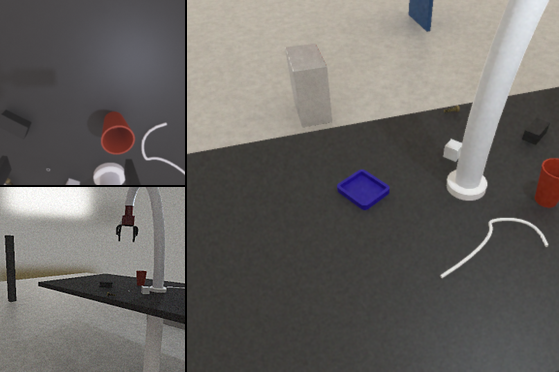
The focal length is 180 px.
Q1. Where along the depth axis is the cup @ (116,136), counting from the camera?
A1. 16.3 inches

Q2. What is the depth separation between pixel (72,73) and the bolt @ (11,183), the farther of the two?
A2. 3.7 inches

Q3. How far is pixel (143,161) from me, looking through this camera?
A3. 18.8 inches

Q4. Distance of pixel (143,161) relative to the cup @ (116,136)?
A4. 5.6 inches

Q5. Estimate how far from the lens pixel (106,58) is.
A5. 15.7 inches

Q6. What's the 3D distance the bolt @ (11,183) to pixel (106,58)?
A6. 18.9 inches

Q7. For the log: distance between pixel (72,73) and pixel (147,34)?
A7. 7.4 inches

